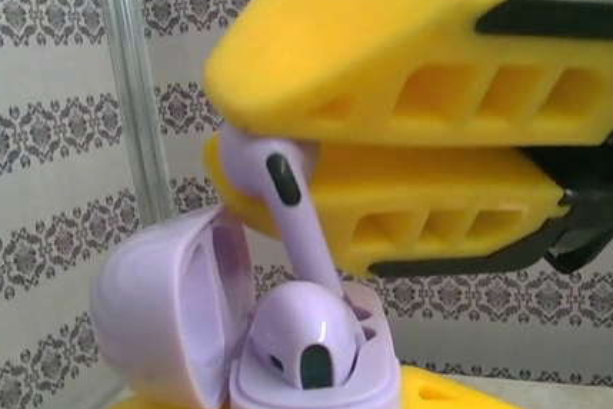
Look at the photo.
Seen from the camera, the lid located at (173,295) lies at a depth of 6.1 cm.
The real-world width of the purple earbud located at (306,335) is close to 1.3 cm.
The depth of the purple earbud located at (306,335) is 6.1 cm.
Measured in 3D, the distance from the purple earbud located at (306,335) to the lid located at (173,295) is 1.5 cm.
